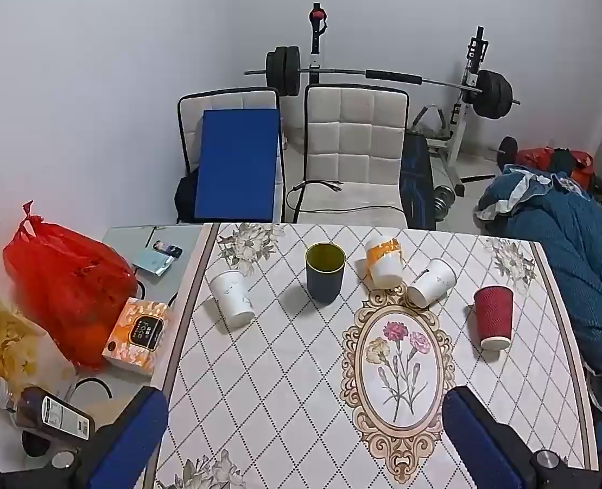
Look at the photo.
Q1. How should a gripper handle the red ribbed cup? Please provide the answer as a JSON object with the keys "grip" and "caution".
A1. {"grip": "close gently around the sides", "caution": "avoid squeezing hard enough to crush it"}

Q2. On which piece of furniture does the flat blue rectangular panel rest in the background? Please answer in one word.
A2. Chair

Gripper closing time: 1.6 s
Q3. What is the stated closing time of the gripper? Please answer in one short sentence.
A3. The stated closing time of the gripper is 1.6 s.

Q4. What distance is there between the orange box located at (137, 337) and the patterned tablecloth located at (302, 438)? Report lengths in meters.
A4. 0.342 m.

Q5. Looking at this photo, what's the depth of the tilted white cup located at (432, 280)? Report lengths in meters.
A5. 0.603 m.

Q6. From where this photo was taken, how far away is the orange-and-white cup located at (384, 261)? Report lengths in meters.
A6. 0.630 m.

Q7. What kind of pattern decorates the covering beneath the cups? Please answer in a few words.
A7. A diamond lattice with flowers

Q8. Give me the range from the camera to the brown bottle located at (47, 411). Report lengths in meters.
A8. 0.346 m.

